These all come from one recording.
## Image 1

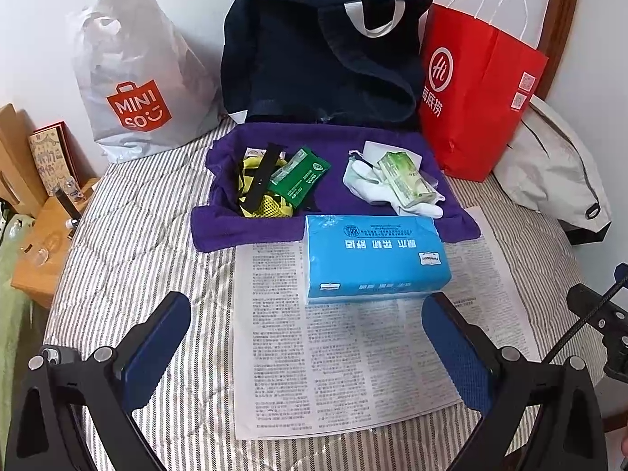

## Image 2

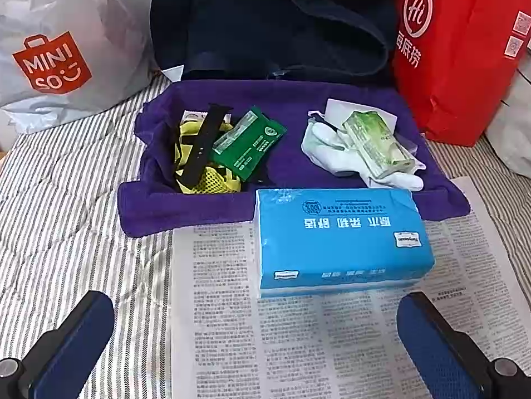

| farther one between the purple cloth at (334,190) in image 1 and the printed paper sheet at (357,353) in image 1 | the purple cloth |
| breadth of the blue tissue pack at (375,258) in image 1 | 3.6 in |
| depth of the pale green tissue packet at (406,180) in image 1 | 13.1 in |
